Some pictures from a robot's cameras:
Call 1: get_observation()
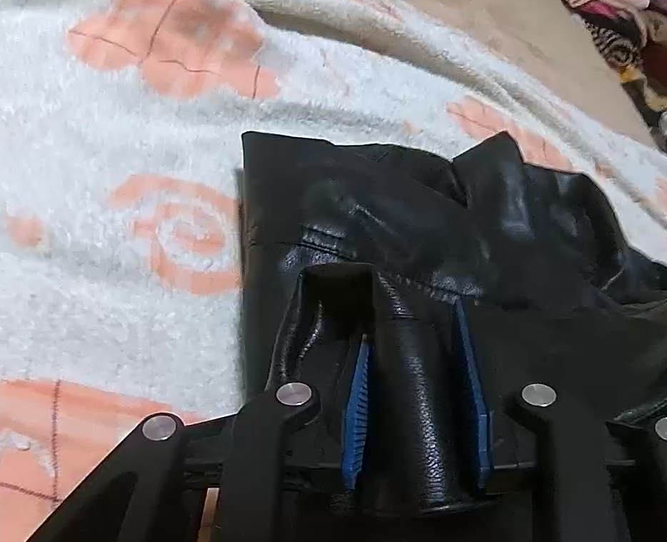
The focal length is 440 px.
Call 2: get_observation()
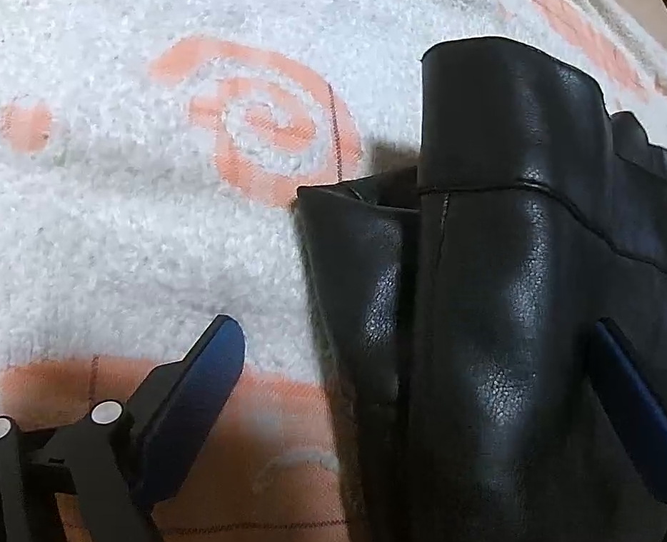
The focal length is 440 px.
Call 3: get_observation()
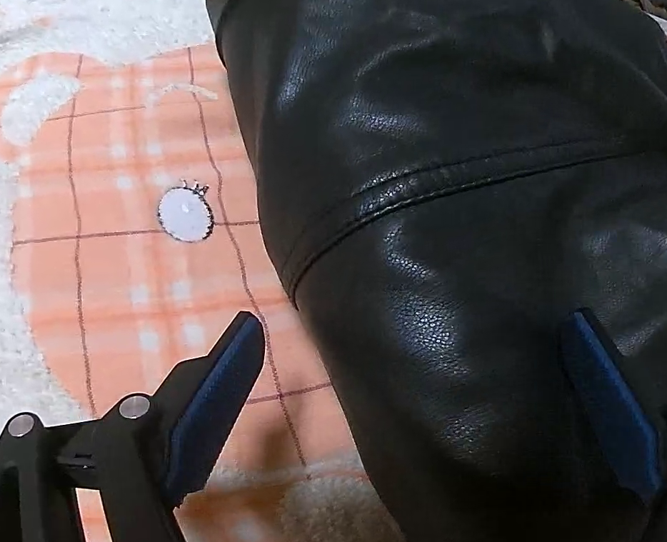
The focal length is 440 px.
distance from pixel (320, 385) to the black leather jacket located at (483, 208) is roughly 9.7 cm
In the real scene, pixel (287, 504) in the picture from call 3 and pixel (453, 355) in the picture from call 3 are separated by 9.5 cm, point to point.
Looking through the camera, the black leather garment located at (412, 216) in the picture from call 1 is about 19.1 cm away.
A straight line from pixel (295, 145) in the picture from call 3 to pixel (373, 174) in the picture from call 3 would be 2.8 cm long.
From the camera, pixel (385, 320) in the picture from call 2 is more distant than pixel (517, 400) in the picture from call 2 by 2.1 cm.
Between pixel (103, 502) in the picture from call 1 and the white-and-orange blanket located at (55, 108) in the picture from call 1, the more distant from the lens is the white-and-orange blanket located at (55, 108) in the picture from call 1.
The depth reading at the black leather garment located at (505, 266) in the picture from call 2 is 9.4 cm.
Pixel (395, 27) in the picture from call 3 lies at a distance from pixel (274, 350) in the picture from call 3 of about 12.8 cm.
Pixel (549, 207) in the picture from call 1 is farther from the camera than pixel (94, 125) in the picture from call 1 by 13.7 cm.
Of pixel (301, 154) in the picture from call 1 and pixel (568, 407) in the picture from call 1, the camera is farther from pixel (301, 154) in the picture from call 1.
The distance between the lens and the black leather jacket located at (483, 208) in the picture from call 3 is 11.2 cm.
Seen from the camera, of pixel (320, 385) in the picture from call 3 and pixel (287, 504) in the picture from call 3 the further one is pixel (320, 385) in the picture from call 3.
